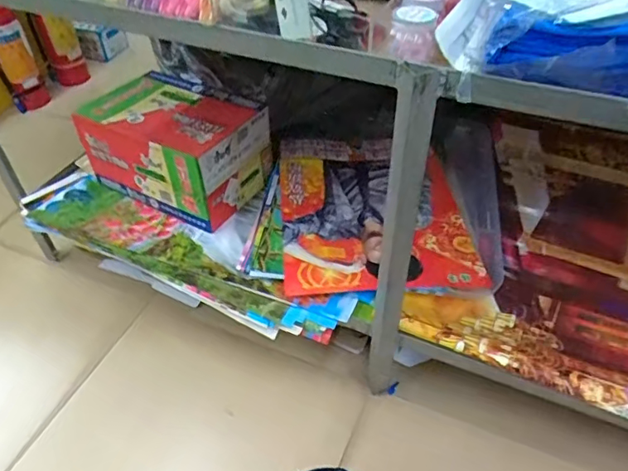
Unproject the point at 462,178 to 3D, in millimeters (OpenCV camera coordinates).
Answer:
(380, -145, 1322)

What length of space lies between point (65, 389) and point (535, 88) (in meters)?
1.141

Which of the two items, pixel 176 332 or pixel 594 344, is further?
pixel 176 332

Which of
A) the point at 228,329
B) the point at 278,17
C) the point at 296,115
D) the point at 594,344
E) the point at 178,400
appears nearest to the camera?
the point at 278,17

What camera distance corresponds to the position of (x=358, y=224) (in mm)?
1202

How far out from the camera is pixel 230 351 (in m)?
1.188

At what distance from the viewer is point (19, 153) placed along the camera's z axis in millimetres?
1989

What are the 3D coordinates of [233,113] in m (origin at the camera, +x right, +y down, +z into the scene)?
(-0.186, -0.281, 1.192)

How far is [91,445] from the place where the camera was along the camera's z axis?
1054 millimetres

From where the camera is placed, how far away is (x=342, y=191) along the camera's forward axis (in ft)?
4.239

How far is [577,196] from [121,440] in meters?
1.205

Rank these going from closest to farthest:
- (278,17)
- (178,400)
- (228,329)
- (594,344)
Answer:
(278,17)
(594,344)
(178,400)
(228,329)

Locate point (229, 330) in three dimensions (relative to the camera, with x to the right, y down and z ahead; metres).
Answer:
(-0.204, 0.228, 1.246)

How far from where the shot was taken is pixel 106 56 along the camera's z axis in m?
2.169

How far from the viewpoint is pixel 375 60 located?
609mm

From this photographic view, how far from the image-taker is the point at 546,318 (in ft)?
3.330

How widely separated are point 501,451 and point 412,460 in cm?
17.8

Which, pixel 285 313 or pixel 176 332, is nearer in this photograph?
pixel 285 313

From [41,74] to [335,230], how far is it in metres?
1.437

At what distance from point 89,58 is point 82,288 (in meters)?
1.223

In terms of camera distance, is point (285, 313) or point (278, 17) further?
point (285, 313)

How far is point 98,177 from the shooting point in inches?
51.73

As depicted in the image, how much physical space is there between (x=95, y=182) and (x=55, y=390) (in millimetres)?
505
